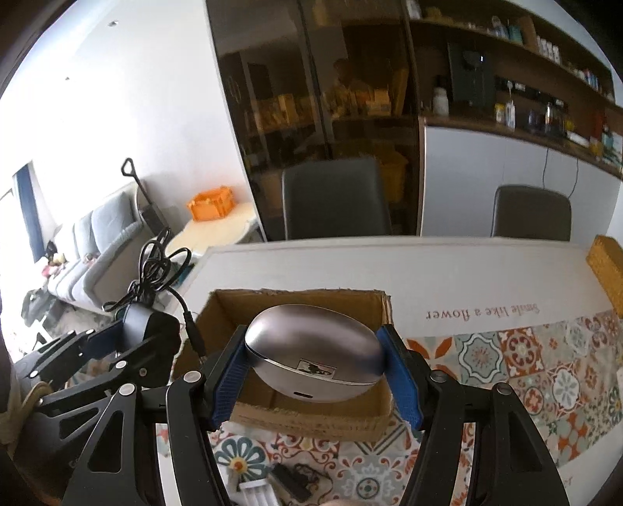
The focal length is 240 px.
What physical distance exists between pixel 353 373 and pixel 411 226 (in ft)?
4.243

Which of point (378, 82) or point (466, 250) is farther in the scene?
point (378, 82)

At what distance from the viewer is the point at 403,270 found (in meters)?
0.505

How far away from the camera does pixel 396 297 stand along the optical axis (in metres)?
0.453

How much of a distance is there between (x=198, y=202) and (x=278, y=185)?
0.602 metres

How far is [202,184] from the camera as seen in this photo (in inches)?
61.84

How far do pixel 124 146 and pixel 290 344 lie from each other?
2351 millimetres

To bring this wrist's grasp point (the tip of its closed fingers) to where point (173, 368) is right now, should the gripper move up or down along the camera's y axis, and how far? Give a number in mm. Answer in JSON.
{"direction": "down", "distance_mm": 76}

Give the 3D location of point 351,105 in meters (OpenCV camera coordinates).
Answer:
(0.175, -0.788, 0.962)

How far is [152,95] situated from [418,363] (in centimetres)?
207.4

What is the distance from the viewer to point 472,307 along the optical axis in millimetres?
393

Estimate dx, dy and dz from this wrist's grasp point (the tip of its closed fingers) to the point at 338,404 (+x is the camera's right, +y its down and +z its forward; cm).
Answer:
(3.3, 15.9, 17.4)

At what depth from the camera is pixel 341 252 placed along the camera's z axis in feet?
1.935

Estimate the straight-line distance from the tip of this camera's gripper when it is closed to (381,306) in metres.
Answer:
0.162

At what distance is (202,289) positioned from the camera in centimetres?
56.9

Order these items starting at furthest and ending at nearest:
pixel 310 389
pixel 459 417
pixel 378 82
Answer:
1. pixel 378 82
2. pixel 310 389
3. pixel 459 417

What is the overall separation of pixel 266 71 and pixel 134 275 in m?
1.815

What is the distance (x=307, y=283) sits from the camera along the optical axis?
1.720 ft

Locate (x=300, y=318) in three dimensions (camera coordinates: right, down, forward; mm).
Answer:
(-6, 20, 94)

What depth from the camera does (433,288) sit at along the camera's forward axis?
450 millimetres

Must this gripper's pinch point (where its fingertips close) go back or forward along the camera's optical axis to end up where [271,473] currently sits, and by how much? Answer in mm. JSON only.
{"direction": "forward", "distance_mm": 92}

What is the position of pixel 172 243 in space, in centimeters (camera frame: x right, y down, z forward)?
(-92.7, -16.1, 135.8)

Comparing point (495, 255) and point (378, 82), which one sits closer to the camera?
point (495, 255)

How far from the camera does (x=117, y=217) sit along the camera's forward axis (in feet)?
5.095

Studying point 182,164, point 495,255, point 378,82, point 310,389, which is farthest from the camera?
point 182,164

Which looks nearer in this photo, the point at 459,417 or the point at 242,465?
the point at 459,417

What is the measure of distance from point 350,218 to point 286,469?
805 mm
